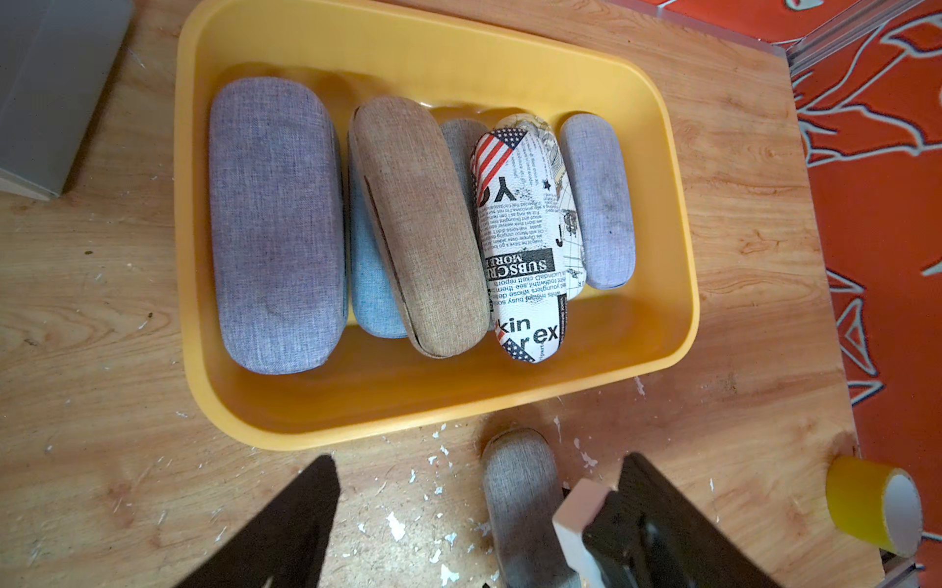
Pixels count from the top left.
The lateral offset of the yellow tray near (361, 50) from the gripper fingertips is eight centimetres left.
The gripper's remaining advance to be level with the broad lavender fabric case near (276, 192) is twelve centimetres.
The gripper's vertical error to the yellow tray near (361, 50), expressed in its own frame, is twelve centimetres up.
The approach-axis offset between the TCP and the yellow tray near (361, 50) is twenty-one centimetres.
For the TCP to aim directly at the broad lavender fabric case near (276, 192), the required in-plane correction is eleven centimetres left and five centimetres up.
